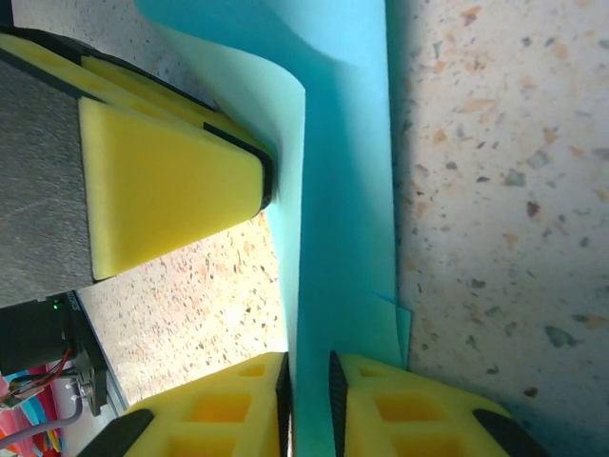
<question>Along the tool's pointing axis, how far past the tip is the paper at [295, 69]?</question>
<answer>Approximately 29 mm</answer>
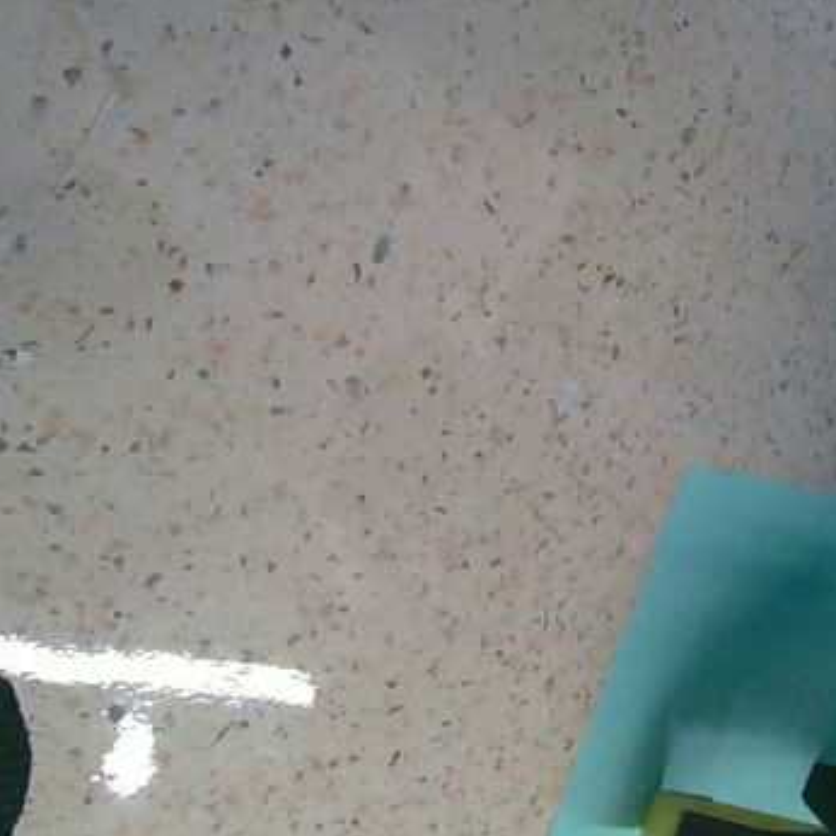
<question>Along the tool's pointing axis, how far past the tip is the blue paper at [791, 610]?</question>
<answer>Approximately 174 mm</answer>
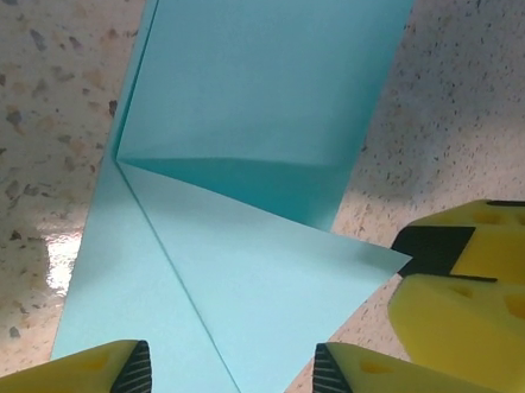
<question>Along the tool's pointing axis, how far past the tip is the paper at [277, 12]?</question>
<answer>Approximately 61 mm</answer>
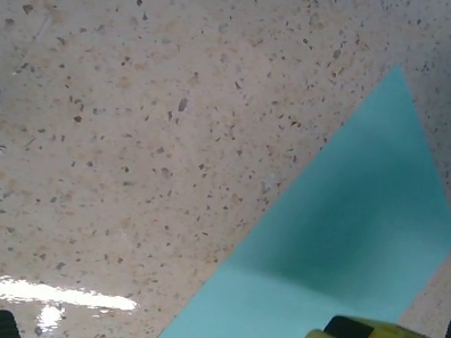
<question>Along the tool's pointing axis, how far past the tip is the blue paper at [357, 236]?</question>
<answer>Approximately 160 mm</answer>
